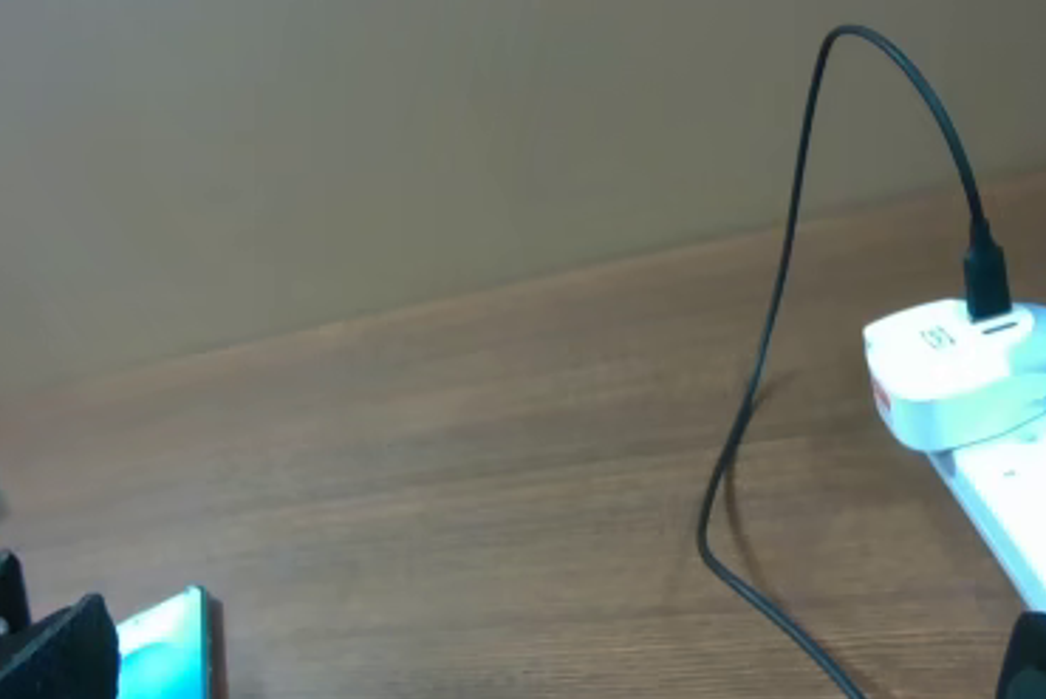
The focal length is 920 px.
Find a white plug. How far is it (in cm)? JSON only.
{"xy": [968, 374], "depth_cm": 31.7}
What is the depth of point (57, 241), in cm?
74.0
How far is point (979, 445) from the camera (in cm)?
32.4
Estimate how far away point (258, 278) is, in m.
0.719
